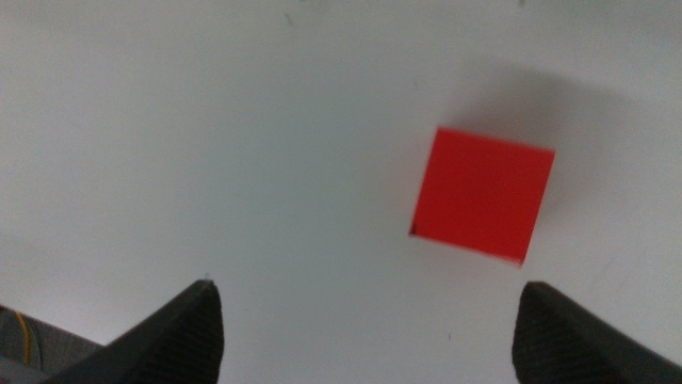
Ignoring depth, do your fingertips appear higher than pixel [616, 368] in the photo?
yes

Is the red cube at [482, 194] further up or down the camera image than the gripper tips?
up

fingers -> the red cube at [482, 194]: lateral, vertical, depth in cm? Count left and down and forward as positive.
-5.1, -0.1, 8.6

